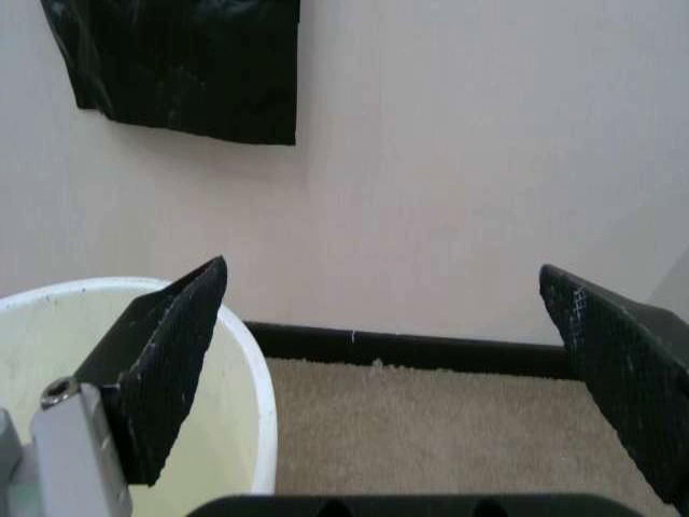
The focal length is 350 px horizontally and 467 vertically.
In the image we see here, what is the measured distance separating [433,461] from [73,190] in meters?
0.61

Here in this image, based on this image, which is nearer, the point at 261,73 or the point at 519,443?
the point at 261,73

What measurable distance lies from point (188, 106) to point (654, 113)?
0.61 m

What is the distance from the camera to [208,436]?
0.896ft

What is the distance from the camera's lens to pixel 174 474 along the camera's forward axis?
0.30 metres

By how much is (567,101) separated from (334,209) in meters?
0.34

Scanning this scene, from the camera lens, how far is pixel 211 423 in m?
0.27

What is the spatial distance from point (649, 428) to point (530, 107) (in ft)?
1.53

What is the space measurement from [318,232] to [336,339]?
150 mm

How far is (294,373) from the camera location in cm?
59.3

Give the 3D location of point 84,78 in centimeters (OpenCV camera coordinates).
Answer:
(-33.6, -18.1, 45.5)

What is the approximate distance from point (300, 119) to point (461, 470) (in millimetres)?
430

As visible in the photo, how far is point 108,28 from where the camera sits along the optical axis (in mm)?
414

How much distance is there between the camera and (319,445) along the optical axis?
50.3cm

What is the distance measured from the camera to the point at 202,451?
0.919ft

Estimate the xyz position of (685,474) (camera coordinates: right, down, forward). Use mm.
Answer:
(70, 33, 71)

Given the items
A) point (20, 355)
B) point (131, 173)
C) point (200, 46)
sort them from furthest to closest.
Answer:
point (131, 173) → point (200, 46) → point (20, 355)

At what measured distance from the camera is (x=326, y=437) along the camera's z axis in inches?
20.20

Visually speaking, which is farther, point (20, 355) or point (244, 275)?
point (244, 275)

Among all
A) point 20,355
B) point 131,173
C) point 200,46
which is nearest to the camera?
point 20,355

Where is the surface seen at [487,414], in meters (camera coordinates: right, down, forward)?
(0.237, 0.184, 0.559)

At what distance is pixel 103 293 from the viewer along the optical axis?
0.27 m

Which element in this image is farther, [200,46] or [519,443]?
[519,443]
